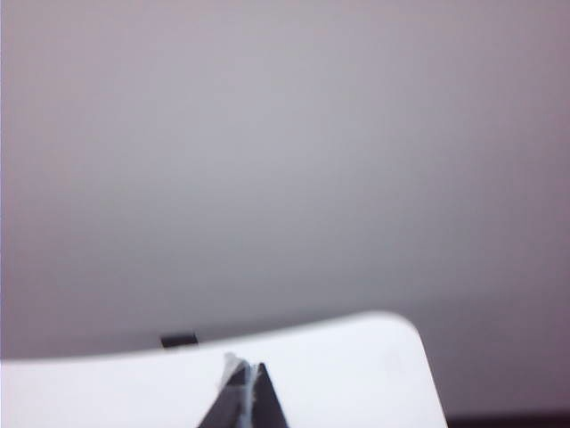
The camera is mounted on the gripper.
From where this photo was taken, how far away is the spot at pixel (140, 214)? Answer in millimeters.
825 mm

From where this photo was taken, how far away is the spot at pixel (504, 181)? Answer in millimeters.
715 mm

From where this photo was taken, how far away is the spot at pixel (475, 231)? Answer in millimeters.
764 mm

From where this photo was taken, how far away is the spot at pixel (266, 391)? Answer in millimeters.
87 mm

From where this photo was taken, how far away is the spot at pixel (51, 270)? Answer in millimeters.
918 mm

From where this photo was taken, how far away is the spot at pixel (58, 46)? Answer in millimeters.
683 mm

